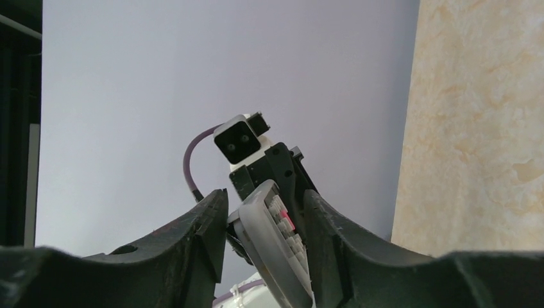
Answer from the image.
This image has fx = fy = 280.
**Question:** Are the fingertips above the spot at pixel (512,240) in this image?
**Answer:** yes

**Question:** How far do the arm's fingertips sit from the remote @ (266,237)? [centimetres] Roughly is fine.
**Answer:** 4 cm

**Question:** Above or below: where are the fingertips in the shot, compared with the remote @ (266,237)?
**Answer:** above

